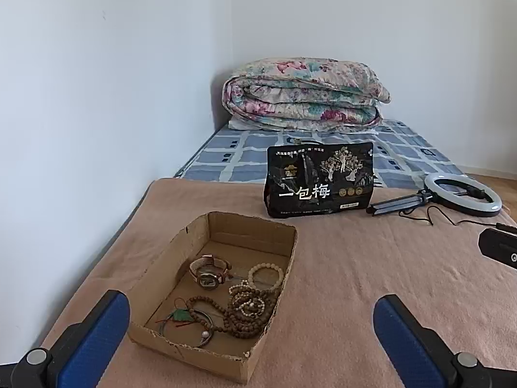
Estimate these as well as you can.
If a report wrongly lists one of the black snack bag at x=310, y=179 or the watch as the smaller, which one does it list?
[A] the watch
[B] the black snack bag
B
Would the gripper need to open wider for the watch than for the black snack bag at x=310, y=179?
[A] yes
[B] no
B
